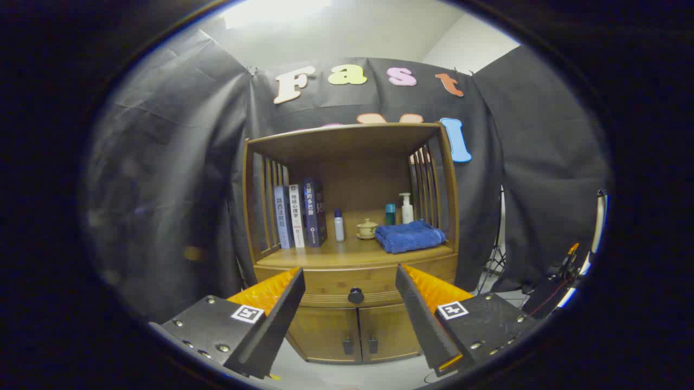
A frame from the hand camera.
Next, the distance between the blue towel at (410, 237) and the far-off drawer knob at (356, 296). Use a full sentence.
Measured in 3D, the distance from the blue towel at (410, 237) to the far-off drawer knob at (356, 296) is 22.3cm.
How long would a straight line from the point at (215, 222) to the wooden cabinet at (352, 260) be? Use a full sentence.
The distance separating the point at (215, 222) and the wooden cabinet at (352, 260) is roughly 67.0cm.
The point at (462, 102) and the point at (407, 323): distance? Use a full sentence.
The segment joining the point at (462, 102) and the point at (407, 323) has a length of 136.0cm.
